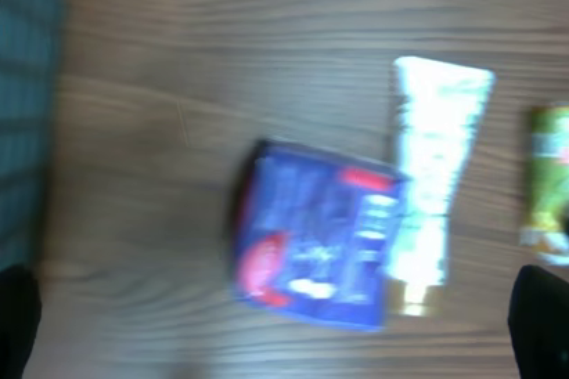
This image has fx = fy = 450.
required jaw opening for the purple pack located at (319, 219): 4.7 inches
